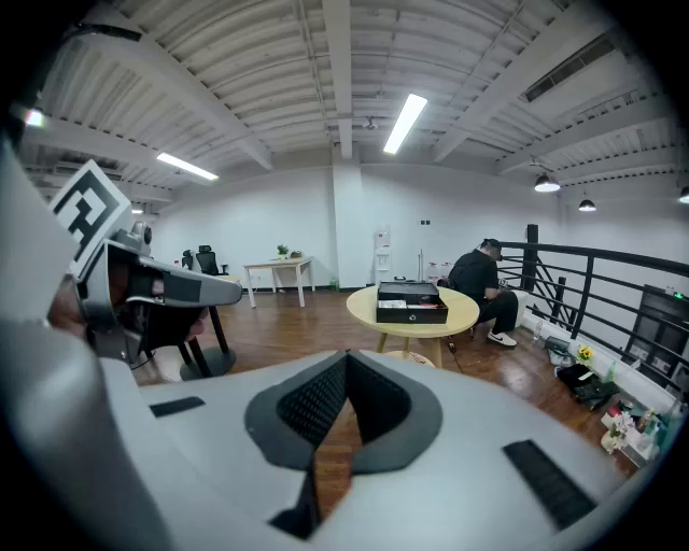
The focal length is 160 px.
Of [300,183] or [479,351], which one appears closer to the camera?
[479,351]

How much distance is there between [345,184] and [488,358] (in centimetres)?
327.4

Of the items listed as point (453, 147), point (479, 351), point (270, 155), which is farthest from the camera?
point (270, 155)

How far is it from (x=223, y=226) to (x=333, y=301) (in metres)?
3.180

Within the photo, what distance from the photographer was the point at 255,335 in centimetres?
173.2

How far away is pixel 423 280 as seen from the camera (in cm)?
322.1

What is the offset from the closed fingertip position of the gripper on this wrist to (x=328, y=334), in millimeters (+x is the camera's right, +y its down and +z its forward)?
(-182, 645, 1659)

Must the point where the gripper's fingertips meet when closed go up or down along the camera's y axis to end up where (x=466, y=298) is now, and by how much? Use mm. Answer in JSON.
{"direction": "down", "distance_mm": 67}

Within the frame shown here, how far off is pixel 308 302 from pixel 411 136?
359.3cm

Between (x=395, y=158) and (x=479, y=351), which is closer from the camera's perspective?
(x=479, y=351)

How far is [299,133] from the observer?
227.1 centimetres

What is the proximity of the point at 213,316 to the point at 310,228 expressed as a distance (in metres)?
2.422

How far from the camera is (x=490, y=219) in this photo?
9.420 ft

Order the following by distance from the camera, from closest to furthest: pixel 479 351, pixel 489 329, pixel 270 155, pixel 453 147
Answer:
pixel 479 351 → pixel 489 329 → pixel 453 147 → pixel 270 155

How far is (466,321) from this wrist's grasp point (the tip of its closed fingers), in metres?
0.554

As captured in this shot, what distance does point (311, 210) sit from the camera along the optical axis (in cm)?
315.5

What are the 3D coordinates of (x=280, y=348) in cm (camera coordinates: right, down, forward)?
(-66.1, 77.0, 150.3)

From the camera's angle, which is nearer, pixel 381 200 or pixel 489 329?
pixel 489 329

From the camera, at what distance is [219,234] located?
3.317 m

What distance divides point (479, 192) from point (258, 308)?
5.073 m

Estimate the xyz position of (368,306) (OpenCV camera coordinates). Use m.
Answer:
(0.099, 0.146, 0.689)

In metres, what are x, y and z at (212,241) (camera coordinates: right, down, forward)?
(-3.305, -0.766, 3.359)

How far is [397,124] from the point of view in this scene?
1.504 meters

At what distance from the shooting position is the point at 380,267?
3.020 meters

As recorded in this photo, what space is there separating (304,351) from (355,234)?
89.15 inches

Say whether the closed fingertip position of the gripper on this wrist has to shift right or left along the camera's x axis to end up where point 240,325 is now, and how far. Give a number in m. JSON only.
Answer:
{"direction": "left", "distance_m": 1.429}

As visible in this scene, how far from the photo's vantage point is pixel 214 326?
126.9 cm
